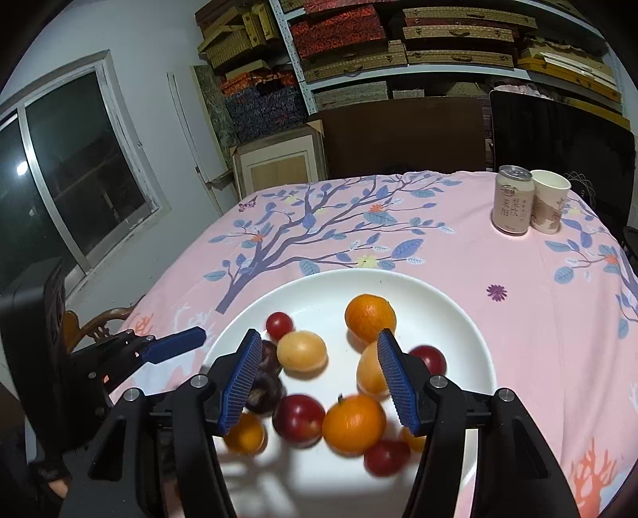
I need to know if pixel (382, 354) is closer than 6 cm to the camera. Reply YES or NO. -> NO
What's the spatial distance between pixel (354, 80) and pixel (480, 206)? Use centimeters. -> 103.3
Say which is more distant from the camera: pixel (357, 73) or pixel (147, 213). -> pixel (147, 213)
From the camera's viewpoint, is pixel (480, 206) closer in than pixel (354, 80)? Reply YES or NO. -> YES
